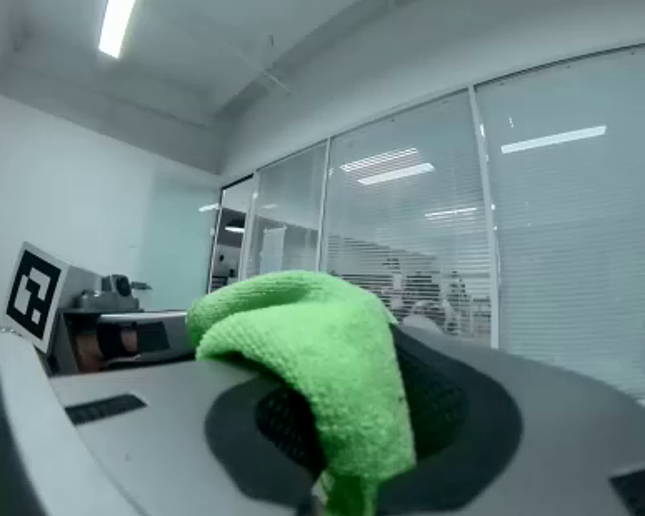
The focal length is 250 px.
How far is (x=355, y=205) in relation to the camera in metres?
1.58

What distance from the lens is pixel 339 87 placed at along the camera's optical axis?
1797 mm

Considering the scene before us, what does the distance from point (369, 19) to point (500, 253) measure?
2.29 metres

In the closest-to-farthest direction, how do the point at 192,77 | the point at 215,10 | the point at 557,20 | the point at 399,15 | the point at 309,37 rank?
the point at 557,20
the point at 399,15
the point at 215,10
the point at 309,37
the point at 192,77

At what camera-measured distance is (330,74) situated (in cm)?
190.5

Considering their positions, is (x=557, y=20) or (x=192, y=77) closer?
(x=557, y=20)

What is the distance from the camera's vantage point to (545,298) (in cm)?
80.3

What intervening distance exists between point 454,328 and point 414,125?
1158 mm

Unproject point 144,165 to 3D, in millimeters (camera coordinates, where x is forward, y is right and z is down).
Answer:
(2694, -2208, -1002)

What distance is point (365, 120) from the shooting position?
154.7 centimetres

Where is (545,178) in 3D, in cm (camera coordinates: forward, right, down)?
(78.9, 95.8, -30.3)

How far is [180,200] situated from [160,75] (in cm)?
162.8

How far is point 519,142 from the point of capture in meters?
0.86

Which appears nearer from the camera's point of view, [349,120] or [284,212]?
[349,120]

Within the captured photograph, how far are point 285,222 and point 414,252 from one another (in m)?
1.18

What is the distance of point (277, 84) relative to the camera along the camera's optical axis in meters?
2.29

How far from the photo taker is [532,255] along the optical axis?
0.84m

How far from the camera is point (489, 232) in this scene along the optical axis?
97.8 centimetres

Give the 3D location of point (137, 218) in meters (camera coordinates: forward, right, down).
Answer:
(2.709, -2.186, -0.362)

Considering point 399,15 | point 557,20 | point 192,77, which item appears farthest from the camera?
point 192,77

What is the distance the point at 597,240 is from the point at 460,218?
0.62 metres

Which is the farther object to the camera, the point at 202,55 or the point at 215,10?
the point at 202,55

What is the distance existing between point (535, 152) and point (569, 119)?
23.4 centimetres
